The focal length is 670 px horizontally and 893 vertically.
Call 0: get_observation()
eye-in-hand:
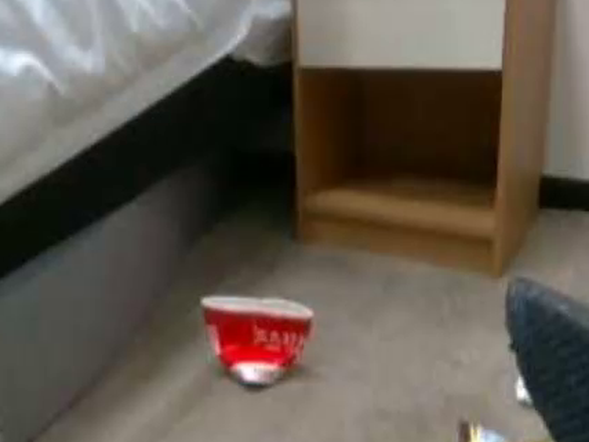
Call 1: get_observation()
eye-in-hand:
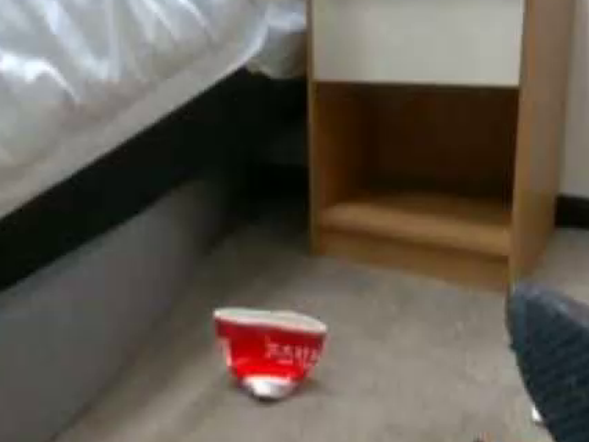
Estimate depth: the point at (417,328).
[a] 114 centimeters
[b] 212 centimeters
a
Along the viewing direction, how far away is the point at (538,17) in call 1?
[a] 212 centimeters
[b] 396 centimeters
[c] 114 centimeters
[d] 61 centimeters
c
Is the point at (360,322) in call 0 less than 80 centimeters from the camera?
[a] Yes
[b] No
b
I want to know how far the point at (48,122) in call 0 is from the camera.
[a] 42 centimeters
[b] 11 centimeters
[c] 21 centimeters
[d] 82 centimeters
d
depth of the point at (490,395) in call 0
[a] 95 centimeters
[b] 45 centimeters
a
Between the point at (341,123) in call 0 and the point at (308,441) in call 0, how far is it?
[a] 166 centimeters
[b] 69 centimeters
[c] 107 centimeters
b
